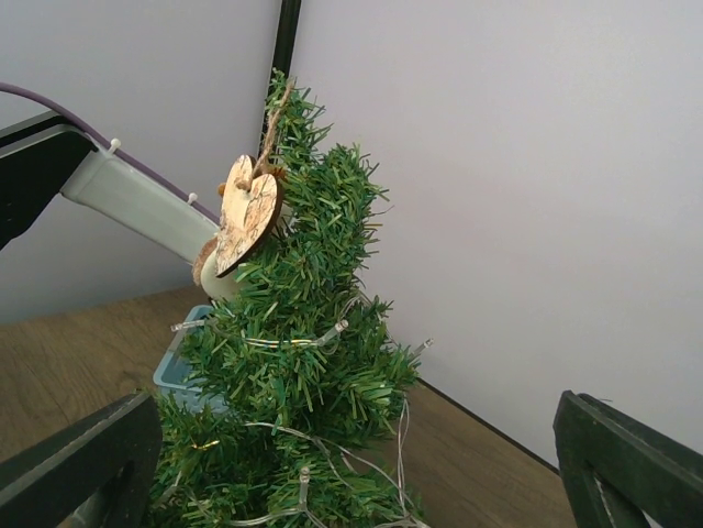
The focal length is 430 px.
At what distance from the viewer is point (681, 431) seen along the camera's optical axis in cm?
59.8

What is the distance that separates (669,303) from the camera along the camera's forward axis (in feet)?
1.914

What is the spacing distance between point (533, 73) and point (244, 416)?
633mm

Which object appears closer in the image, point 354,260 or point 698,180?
point 354,260

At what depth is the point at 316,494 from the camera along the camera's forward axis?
23.7cm

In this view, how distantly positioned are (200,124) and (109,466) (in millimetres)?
907

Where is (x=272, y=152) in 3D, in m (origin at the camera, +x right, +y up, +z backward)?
(-0.047, 0.069, -0.265)

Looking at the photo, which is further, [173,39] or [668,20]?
[173,39]

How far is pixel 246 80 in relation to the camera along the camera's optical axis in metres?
0.920

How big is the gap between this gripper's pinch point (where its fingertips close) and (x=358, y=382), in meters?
0.178

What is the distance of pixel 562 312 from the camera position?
0.672 meters

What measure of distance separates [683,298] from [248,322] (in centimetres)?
60.5

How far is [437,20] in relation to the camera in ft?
2.373

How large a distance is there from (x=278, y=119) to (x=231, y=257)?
0.090m

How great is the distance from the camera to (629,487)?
7.1 cm

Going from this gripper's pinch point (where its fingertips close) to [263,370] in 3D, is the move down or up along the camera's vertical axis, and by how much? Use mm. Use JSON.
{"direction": "down", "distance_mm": 24}

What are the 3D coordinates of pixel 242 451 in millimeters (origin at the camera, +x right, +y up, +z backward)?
(-69, -121, -274)

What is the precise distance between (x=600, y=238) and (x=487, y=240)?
171 mm

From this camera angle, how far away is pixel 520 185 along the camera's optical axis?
0.682 meters

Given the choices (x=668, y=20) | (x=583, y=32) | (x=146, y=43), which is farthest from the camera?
(x=146, y=43)

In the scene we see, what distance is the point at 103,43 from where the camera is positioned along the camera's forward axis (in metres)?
0.691

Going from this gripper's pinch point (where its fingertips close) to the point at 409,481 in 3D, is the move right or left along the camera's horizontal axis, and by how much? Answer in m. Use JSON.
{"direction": "right", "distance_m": 0.083}

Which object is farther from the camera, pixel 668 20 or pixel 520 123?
pixel 520 123

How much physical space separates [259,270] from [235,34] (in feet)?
2.559

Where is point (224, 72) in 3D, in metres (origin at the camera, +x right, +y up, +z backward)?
(-0.256, 0.393, -0.873)

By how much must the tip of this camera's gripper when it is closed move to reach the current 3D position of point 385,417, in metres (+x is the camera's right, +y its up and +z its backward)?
(0.020, -0.058, -0.164)

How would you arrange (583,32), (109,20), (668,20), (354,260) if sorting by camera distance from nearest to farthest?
(354,260) < (668,20) < (583,32) < (109,20)
